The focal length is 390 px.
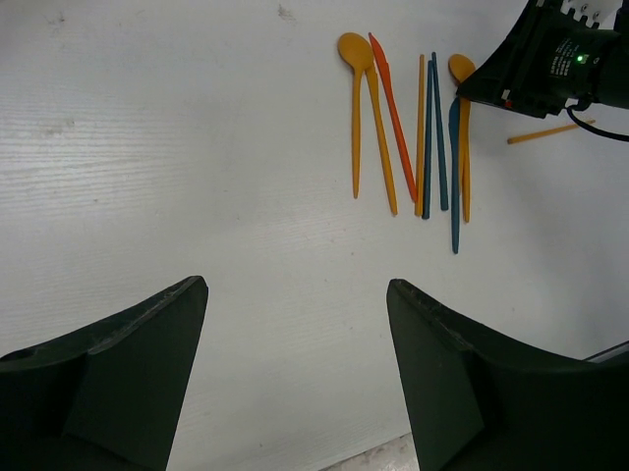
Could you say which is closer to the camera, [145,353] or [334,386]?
[145,353]

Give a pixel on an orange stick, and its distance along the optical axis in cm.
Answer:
[545,132], 51.6 cm

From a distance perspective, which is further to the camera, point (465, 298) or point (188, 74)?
point (465, 298)

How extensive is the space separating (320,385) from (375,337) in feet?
0.240

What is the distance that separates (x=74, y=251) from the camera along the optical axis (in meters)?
0.288

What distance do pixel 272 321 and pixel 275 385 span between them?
57 mm

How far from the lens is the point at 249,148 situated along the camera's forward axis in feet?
1.144

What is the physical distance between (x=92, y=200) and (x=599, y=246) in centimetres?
63.3

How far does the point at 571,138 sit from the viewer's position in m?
0.537

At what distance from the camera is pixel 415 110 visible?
428mm

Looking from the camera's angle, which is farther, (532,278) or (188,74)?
(532,278)

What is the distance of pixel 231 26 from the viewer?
35.1 centimetres

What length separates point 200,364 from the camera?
1.043 feet

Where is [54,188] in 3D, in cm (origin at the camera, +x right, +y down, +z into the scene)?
(-19.3, -4.0, 28.6)

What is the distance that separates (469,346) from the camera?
8.0 centimetres

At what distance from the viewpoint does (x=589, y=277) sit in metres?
0.528

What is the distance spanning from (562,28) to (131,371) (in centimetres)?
42.4

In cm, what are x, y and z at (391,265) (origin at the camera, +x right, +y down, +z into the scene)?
(8.4, 2.5, 40.0)
